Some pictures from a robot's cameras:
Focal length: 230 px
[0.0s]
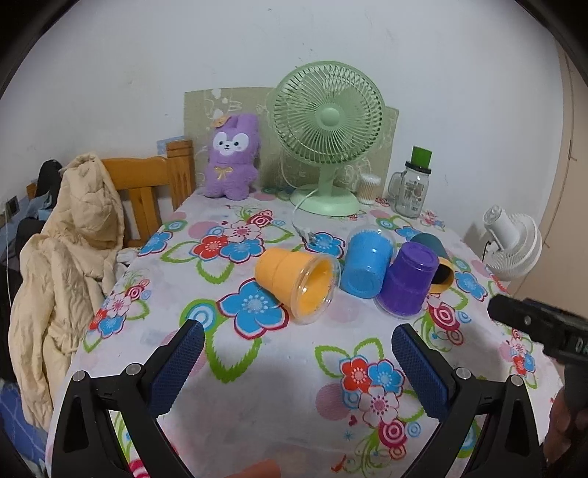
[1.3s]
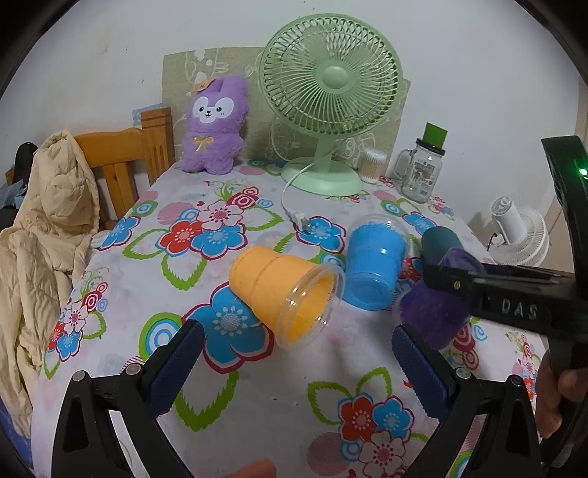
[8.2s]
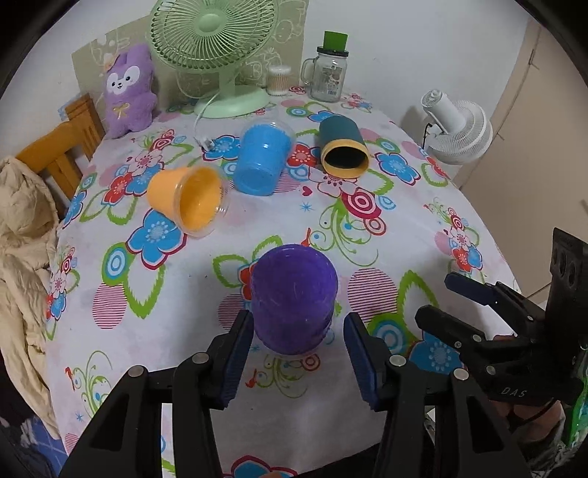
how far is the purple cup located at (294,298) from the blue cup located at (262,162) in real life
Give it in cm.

16.9 cm

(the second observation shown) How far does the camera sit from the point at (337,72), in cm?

22.6 cm

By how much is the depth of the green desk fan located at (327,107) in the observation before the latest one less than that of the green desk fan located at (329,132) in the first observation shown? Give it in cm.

8.3 cm

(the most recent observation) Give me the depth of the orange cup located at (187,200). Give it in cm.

24.0 cm

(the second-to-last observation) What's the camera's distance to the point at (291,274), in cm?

15.7 cm

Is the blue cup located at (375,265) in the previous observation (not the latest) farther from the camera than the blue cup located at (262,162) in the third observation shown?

no

